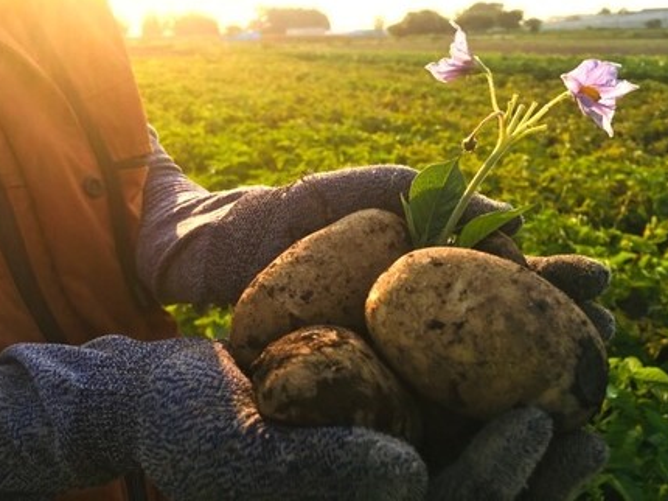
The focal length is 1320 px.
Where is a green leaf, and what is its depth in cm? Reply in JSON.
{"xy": [434, 201], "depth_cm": 63.5}
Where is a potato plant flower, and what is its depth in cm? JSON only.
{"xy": [513, 125], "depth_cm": 64.4}
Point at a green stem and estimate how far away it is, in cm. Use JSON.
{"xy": [473, 189], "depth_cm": 62.9}
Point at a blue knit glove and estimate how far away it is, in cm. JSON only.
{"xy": [249, 223], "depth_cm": 66.8}
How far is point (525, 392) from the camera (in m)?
0.563
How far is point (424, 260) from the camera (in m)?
0.588
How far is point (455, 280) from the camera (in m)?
0.580
